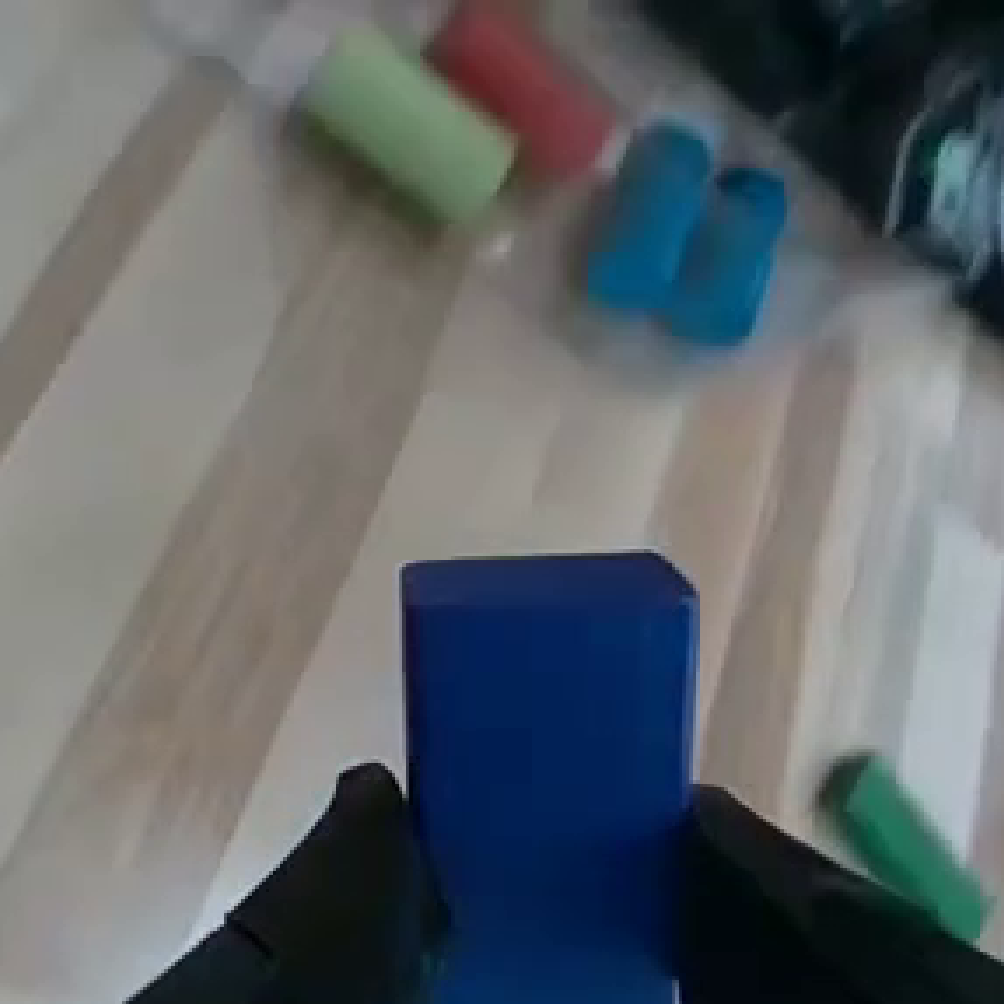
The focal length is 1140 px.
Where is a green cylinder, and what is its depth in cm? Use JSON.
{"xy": [386, 106], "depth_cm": 31.9}
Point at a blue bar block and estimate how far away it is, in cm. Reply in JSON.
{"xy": [547, 641], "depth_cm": 9.1}
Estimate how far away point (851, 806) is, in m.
0.37
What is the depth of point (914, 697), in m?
0.42
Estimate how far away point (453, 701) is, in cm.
9.2
